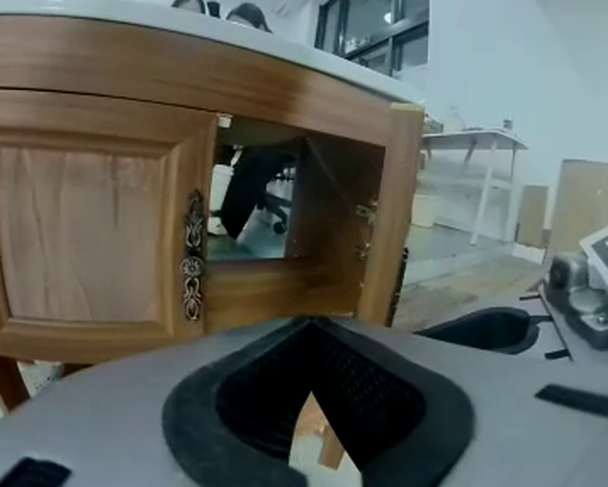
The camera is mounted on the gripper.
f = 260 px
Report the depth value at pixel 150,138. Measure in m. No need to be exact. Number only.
0.20
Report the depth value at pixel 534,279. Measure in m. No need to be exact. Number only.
1.19
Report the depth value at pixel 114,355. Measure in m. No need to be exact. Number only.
0.24
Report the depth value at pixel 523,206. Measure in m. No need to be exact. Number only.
1.62
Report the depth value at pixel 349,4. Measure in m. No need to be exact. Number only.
3.54
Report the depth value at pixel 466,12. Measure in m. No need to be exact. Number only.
1.66
